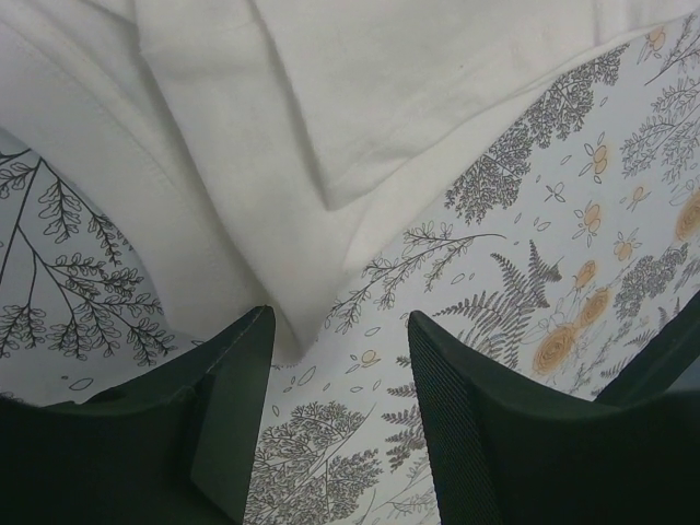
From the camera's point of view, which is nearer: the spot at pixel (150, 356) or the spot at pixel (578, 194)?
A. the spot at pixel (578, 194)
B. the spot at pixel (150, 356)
B
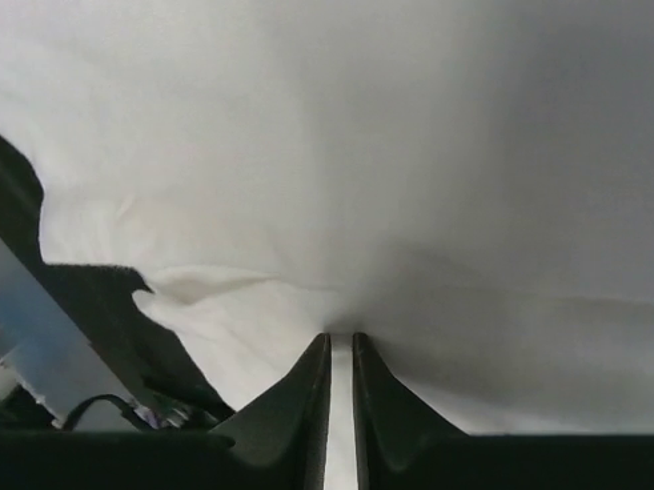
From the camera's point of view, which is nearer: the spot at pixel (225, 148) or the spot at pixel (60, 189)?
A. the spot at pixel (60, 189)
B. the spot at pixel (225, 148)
B
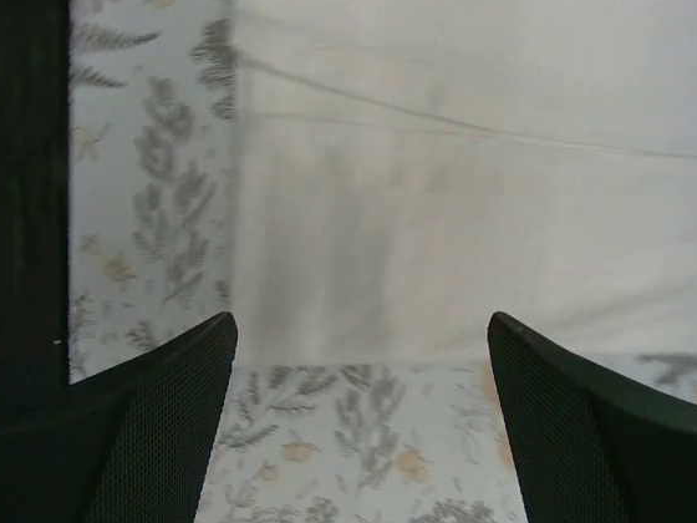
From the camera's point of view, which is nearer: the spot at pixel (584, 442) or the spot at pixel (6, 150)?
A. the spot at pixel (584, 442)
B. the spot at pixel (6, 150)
A
